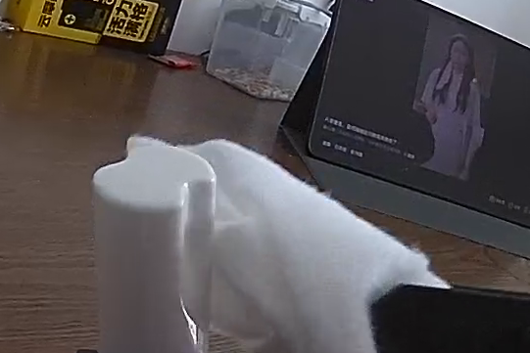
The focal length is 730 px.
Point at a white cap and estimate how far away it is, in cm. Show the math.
Position in the image: (155, 197)
Edge pixels: (96, 260), (211, 265)
Apparent span = √((211 - 96)² + (265 - 260)²) = 115 px
Real span ≈ 1.8 cm
Depth = focal length × real span / apparent span = 730 × 1.8 / 115 = 11.4 cm
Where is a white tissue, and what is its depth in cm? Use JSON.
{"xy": [302, 268], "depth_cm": 11.8}
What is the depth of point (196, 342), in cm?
12.0
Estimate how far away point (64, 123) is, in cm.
54.2
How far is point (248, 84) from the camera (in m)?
0.873
